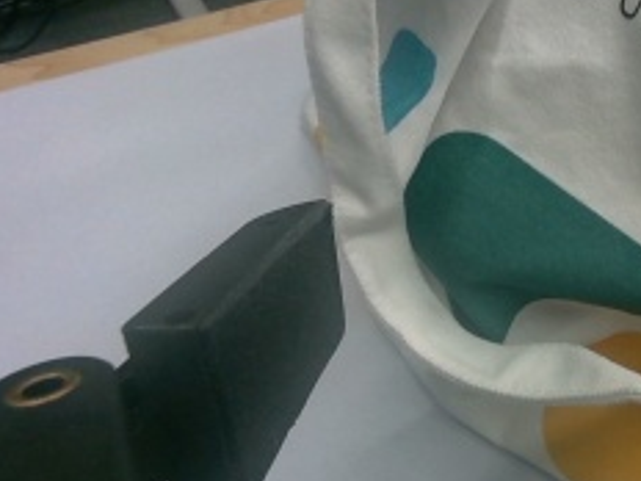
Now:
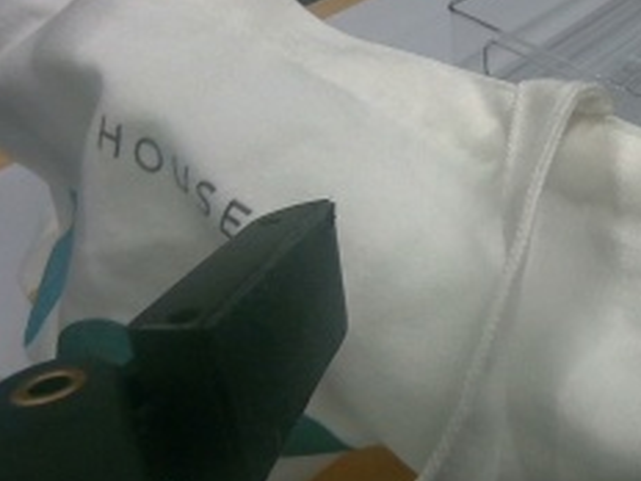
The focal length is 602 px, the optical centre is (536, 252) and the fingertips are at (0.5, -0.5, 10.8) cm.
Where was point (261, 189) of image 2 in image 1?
out of view
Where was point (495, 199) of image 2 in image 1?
out of view
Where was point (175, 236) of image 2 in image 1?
[594, 62]
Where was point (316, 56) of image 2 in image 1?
out of view
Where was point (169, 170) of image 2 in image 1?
out of view
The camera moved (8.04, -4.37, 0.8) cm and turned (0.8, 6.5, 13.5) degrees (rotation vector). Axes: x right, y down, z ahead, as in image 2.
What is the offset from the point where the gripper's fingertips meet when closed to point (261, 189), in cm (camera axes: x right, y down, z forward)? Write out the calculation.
Match in image 1: out of view, so can't triangulate
Estimated depth ≈ 15.0 cm
Right of the camera = (x - centre x) * depth / focal length = (261 - 536) * 15.0 / 602 = -6.9 cm
Down from the camera = (y - centre y) * depth / focal length = (189 - 252) * 15.0 / 602 = -1.6 cm
Offset = (right, down, depth) - fingertips = (-6.9, -1.6, 15.0) - (0.5, -0.5, 10.8) = (-7.4, -1.1, 4.2) cm
Between the fingers? no
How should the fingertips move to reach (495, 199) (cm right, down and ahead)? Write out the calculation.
Match in image 1: out of view, so can't triangulate
Estimated depth ≈ 15.9 cm
Right of the camera = (x - centre x) * depth / focal length = (495 - 536) * 15.9 / 602 = -1.1 cm
Down from the camera = (y - centre y) * depth / focal length = (199 - 252) * 15.9 / 602 = -1.4 cm
Offset = (right, down, depth) - fingertips = (-1.1, -1.4, 15.9) - (0.5, -0.5, 10.8) = (-1.6, -0.9, 5.1) cm
Between the fingers? no
